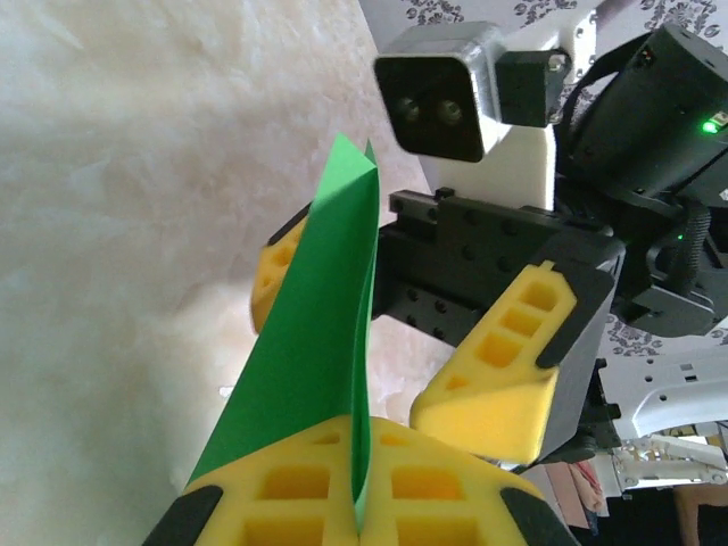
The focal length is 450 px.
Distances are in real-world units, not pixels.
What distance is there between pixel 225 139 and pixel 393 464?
230 mm

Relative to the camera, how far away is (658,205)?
0.670 ft

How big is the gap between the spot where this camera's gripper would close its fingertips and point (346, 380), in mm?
17

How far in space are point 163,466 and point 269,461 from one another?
0.405 feet

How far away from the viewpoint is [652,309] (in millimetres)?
231

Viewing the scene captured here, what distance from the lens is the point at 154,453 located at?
169 millimetres

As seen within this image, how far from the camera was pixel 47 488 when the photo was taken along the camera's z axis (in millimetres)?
136

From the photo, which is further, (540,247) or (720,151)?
(720,151)

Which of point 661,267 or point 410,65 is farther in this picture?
point 661,267

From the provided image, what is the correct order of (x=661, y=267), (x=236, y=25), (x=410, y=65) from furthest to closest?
(x=236, y=25) → (x=661, y=267) → (x=410, y=65)

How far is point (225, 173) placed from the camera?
0.818ft

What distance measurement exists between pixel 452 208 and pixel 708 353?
0.346 metres

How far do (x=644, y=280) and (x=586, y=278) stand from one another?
0.112 m

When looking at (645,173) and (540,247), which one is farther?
(645,173)

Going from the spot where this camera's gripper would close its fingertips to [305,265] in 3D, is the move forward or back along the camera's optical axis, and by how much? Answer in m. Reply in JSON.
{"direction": "forward", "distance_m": 0.020}

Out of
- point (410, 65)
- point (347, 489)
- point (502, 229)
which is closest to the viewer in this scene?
point (347, 489)

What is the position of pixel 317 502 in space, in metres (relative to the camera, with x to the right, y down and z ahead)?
(-0.005, 0.031, 0.061)

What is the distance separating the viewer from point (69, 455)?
0.471 ft

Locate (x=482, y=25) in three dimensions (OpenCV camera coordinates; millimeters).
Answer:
(41, -81, 144)

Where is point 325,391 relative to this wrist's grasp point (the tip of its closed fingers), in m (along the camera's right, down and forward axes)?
(-0.008, -0.007, 0.013)

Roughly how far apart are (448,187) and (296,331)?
4.40 inches

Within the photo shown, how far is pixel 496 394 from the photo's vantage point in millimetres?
115

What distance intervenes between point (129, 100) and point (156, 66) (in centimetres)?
3.3

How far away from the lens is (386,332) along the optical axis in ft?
1.250

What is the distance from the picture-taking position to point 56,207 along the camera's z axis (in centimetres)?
16.0

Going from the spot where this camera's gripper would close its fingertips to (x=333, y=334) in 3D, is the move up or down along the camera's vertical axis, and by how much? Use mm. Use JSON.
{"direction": "up", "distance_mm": 20}

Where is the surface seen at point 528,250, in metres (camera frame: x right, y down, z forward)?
(0.063, -0.010, 0.164)
